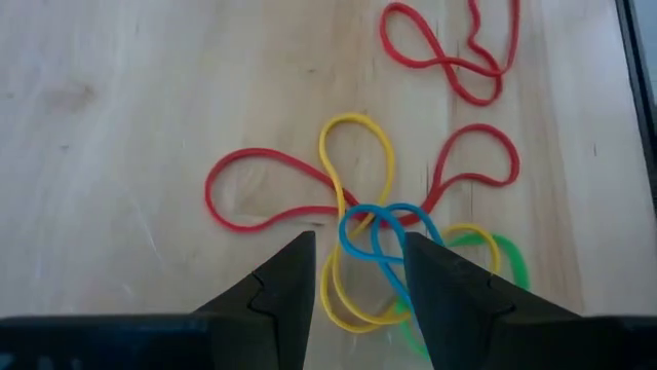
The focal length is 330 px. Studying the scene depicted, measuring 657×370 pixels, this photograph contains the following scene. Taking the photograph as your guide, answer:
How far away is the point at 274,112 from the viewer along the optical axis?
129 mm

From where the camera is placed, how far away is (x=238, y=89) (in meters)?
0.127

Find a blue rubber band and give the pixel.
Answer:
(382,235)

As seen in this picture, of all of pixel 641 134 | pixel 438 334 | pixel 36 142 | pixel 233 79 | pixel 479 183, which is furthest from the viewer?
pixel 641 134

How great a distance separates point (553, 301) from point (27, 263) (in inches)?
7.88

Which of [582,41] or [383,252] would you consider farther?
[582,41]

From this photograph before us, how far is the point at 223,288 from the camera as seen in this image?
109 millimetres

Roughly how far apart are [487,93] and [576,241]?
0.086 m

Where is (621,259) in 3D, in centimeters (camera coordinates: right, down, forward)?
(15.1, 3.7, 17.1)

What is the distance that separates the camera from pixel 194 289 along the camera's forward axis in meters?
0.107

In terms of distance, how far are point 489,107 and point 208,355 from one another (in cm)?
17.1

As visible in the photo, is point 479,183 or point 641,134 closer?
point 479,183

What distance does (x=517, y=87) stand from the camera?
17.6cm

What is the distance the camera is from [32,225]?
0.319 feet

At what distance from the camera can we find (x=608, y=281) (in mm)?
165

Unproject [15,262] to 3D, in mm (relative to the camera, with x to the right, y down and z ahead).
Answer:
(-90, 21, 94)

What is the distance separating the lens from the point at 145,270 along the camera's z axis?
10.3cm

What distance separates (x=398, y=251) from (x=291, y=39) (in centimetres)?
9.8
